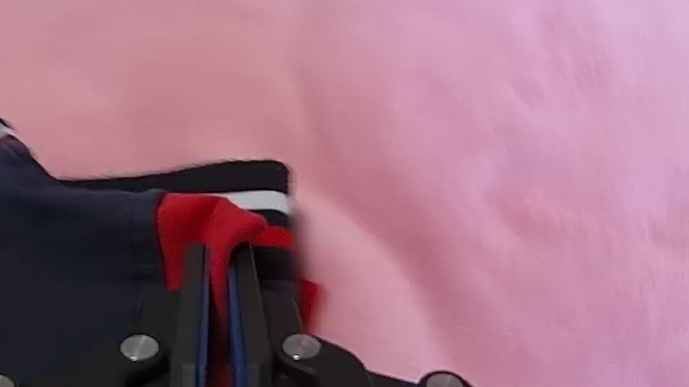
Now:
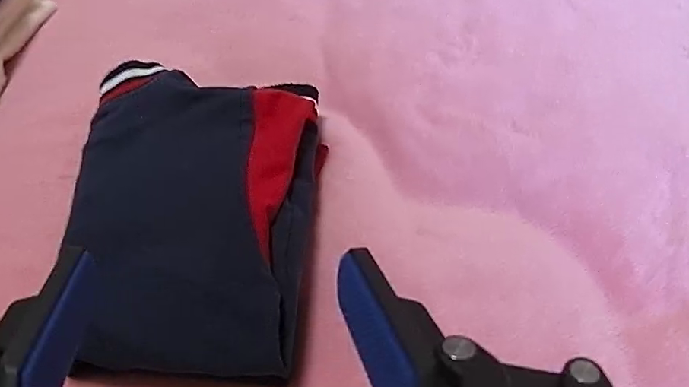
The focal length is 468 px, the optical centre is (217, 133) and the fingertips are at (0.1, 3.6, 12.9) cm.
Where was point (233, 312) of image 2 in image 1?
out of view
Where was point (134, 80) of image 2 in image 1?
out of view
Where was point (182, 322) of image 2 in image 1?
out of view
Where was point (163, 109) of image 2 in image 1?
out of view
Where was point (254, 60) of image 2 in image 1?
[183, 96]
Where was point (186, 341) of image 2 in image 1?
out of view
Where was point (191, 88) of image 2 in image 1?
[37, 189]
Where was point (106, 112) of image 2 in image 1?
out of view
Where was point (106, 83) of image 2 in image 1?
out of view
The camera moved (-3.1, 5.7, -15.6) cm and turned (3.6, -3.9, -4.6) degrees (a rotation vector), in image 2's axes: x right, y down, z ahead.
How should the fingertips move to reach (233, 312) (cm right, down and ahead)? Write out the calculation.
Same point in image 1: out of view, so can't triangulate
Depth ≈ 22.1 cm
Right of the camera ≈ 0.8 cm
Down from the camera ≈ 8.9 cm
From the fingertips = (right, down, depth) - fingertips = (0.8, 8.9, 22.1) - (0.1, 3.6, 12.9) = (0.7, 5.3, 9.2) cm
Is that point where the fingertips would close? no
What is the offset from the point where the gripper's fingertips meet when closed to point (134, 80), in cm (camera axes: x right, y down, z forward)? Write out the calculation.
Same point in image 1: out of view, so can't triangulate
Depth ≈ 34.1 cm
Right of the camera ≈ -6.2 cm
Down from the camera ≈ -3.9 cm
From the fingertips = (right, down, depth) - fingertips = (-6.2, -3.9, 34.1) - (0.1, 3.6, 12.9) = (-6.3, -7.5, 21.2) cm
Is that point where the fingertips would close? no
